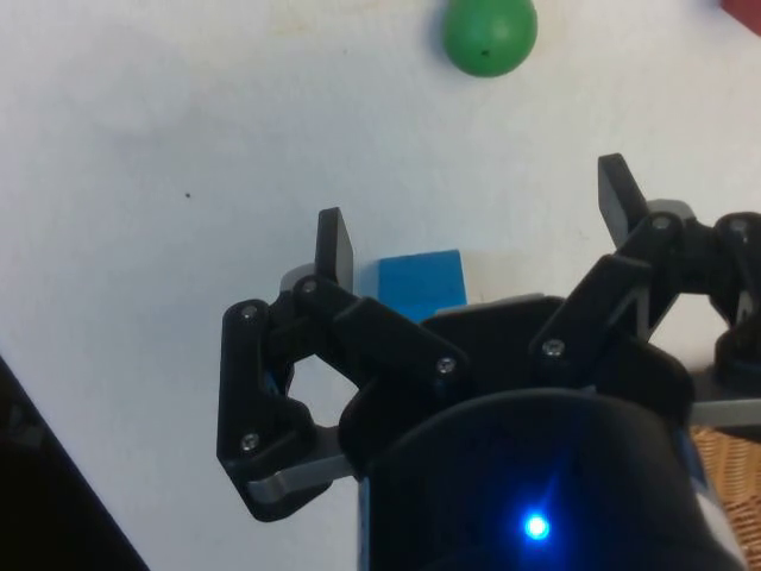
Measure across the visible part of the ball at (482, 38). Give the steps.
Real size ≈ 4.2 cm
Endpoints: (442, 38), (535, 38)
Size in pixels = 535 - 442 = 93 px
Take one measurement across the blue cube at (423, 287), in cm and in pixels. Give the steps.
Real size ≈ 4.8 cm
Endpoints: (378, 293), (462, 282)
Size in pixels = √((462 - 378)² + (293 - 282)²) = 85 px
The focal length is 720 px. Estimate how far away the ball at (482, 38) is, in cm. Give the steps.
Distance = focal length · real size / size in pixels = 720 · 4.2 / 93 = 32.5 cm
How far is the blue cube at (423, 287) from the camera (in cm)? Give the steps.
Distance = focal length · real size / size in pixels = 720 · 4.8 / 85 = 40.7 cm
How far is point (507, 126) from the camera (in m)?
0.39
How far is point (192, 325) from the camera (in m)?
0.47
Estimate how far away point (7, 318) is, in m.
0.47
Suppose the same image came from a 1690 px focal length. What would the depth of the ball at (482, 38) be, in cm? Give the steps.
Distance = focal length · real size / size in pixels = 1690 · 4.2 / 93 = 76.3 cm
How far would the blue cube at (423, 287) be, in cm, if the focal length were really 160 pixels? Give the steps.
Distance = focal length · real size / size in pixels = 160 · 4.8 / 85 = 9.0 cm
